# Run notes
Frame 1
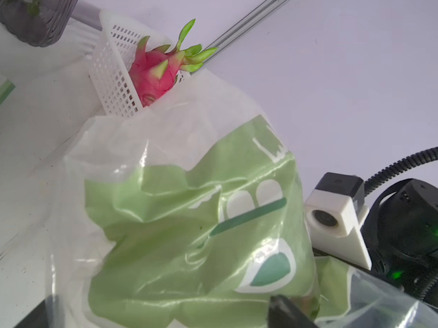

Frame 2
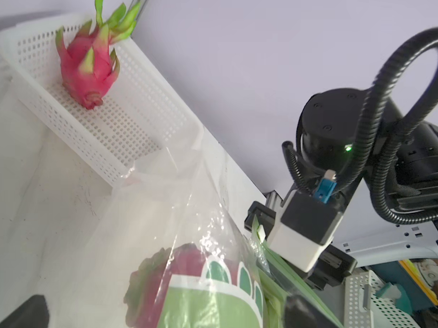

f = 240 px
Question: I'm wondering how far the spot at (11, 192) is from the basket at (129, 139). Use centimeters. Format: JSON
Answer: {"result_cm": 26.0}

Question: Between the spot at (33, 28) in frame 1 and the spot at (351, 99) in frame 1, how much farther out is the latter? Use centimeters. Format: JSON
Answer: {"result_cm": 41.8}

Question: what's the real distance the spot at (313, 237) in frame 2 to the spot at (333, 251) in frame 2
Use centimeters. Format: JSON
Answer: {"result_cm": 7.8}

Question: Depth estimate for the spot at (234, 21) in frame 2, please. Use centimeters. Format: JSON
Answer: {"result_cm": 69.6}

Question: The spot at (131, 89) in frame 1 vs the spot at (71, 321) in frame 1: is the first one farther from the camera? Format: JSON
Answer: {"result": true}

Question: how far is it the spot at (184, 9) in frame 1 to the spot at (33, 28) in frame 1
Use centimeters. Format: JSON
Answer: {"result_cm": 40.0}

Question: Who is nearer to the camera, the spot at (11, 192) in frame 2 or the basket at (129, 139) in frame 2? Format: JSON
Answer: {"result": "spot at (11, 192) in frame 2"}

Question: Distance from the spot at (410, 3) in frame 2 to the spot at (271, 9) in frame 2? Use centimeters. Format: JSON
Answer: {"result_cm": 27.0}

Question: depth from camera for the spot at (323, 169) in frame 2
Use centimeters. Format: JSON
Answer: {"result_cm": 25.5}

